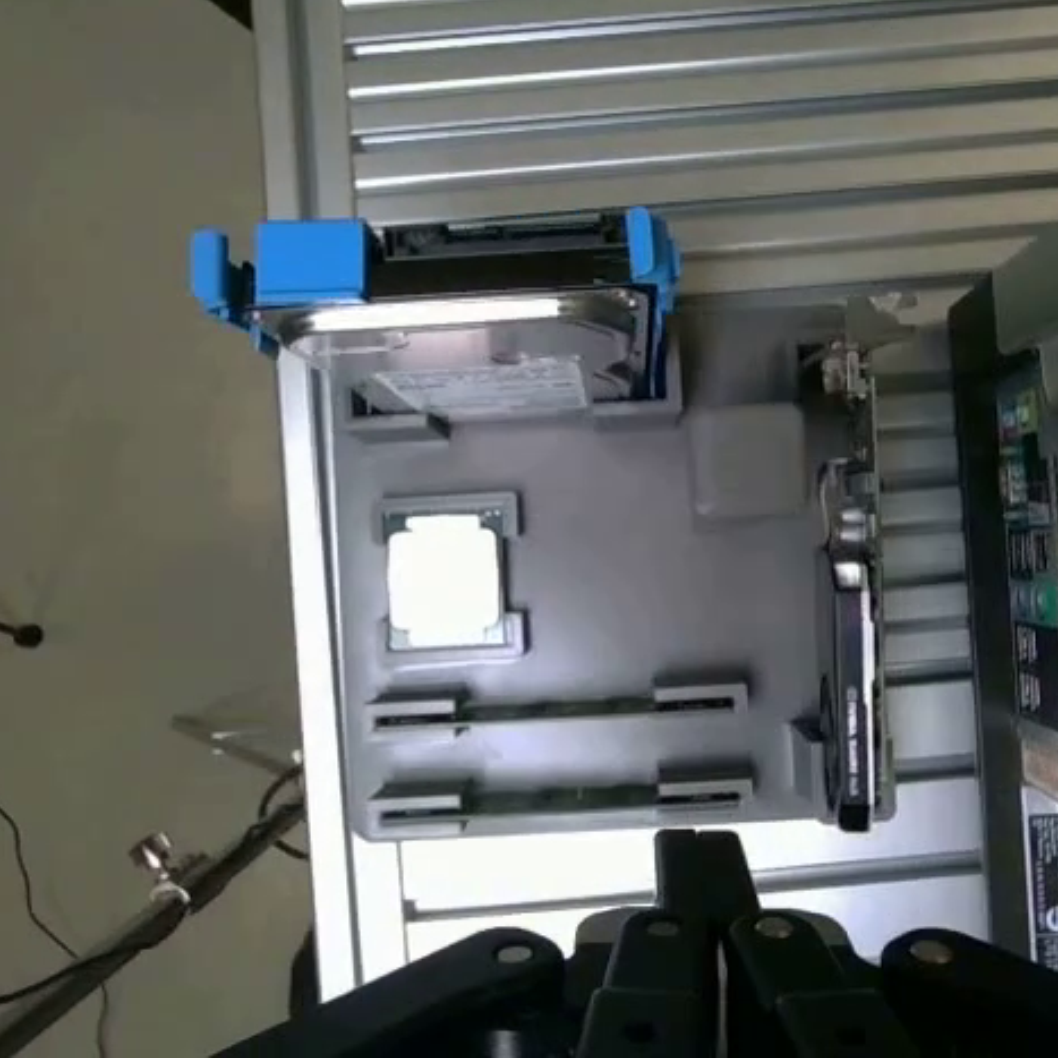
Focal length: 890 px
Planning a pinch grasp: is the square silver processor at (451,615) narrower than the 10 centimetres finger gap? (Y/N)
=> Y
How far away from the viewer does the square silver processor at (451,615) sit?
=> 13.6 inches
